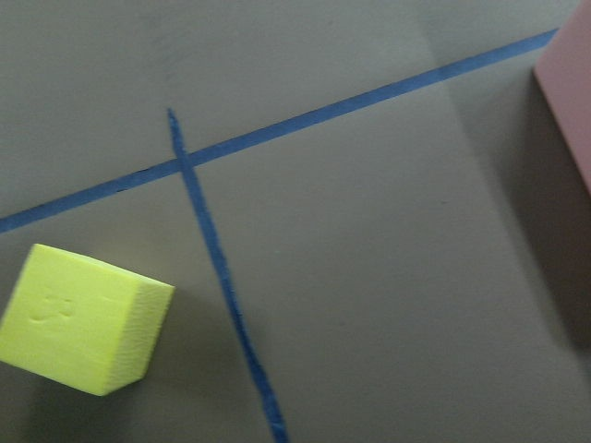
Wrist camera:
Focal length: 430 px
How far away from the viewer does the spot at pixel <499, 428> sit? Round it. 26 cm.
What is the Euclidean distance between the yellow-green cube seen at <83, 318> and the spot at pixel <178, 103>? Round it. 16 cm.
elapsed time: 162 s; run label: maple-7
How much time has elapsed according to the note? The elapsed time is 162 seconds.
Which is closer to the camera if you compare the spot at pixel <178, 103> and the yellow-green cube seen at <83, 318>? The yellow-green cube seen at <83, 318>.
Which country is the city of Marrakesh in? Marrakesh is in Morocco.
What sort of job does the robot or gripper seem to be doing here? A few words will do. Possibly picking up or moving blocks
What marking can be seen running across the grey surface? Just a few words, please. Crossing blue lines
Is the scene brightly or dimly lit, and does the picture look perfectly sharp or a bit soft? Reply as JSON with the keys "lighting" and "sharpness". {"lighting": "dim", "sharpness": "a bit soft"}
